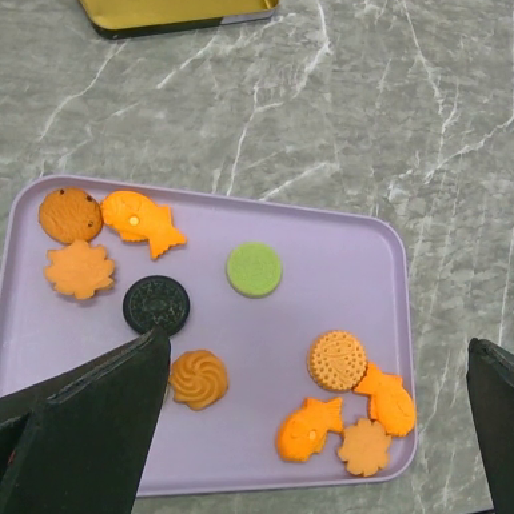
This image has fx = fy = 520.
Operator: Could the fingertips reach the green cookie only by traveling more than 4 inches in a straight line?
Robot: yep
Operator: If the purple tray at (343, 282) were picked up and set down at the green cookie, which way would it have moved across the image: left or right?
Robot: left
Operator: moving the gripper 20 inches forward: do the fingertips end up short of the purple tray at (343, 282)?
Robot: nope
